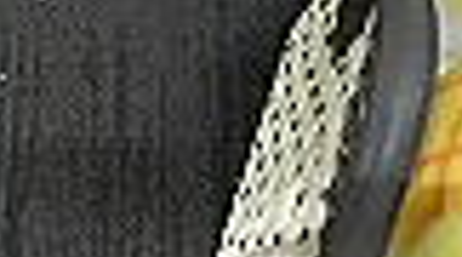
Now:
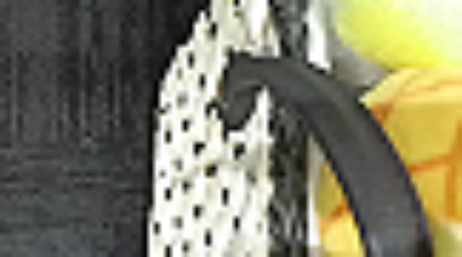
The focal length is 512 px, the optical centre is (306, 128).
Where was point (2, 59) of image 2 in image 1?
[158, 204]
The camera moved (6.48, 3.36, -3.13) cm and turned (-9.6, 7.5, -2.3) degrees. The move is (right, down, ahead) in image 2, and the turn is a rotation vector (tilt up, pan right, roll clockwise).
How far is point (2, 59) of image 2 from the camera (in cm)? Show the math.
Match in image 1: (158, 204)
Lens distortion: small
Without the rotation = (158, 204) rotated by (9.6, -7.5, 2.3) degrees = (83, 112)
Disparity in x = 83 − 2 = 81 px
Pixels from centre = 83 − 306 = -223 px
Depth = (focal length × move right − pixels from centre × move ahead) / disparity = (512 × 6.48 − (-223) × (-3.13)) / 81 = (3317.76 − 697.99) / 81 = 2619.77 / 81 = 32.3 cm
